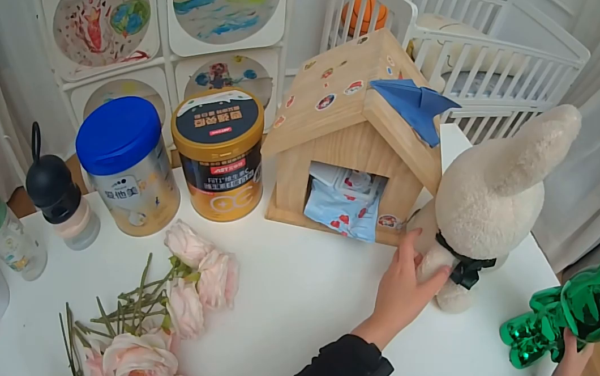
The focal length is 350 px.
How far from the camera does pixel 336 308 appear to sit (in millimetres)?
441

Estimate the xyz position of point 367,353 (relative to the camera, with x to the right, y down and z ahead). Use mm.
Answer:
(74, 190, 362)

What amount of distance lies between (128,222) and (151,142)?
147 millimetres

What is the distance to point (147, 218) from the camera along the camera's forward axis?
505mm

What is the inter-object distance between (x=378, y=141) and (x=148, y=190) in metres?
0.33

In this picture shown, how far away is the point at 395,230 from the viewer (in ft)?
1.74

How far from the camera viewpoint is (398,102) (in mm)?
400

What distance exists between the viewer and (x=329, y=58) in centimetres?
52.7

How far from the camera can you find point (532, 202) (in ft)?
1.07

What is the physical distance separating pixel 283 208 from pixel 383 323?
0.24 meters

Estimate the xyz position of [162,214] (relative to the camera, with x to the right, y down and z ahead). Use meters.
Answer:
(-0.221, 0.035, 0.524)

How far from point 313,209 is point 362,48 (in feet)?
0.81

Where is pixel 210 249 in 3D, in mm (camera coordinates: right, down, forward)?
(-126, 81, 467)

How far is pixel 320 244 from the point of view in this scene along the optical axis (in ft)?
1.75

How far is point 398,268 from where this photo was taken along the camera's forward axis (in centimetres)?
41.9

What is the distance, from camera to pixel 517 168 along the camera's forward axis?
27.2 cm
